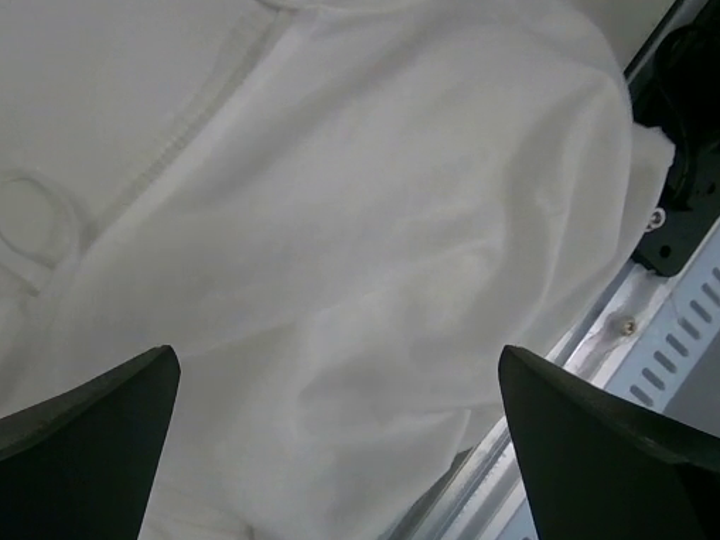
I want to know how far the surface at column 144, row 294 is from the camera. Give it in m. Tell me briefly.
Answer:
Estimated at 0.23 meters.
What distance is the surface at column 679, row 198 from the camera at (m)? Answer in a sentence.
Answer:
I'd estimate 0.28 meters.
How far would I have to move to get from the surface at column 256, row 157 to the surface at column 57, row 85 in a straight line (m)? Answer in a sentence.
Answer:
I get 0.08 meters.
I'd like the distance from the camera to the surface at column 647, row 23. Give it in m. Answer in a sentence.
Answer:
I'd say 0.28 meters.
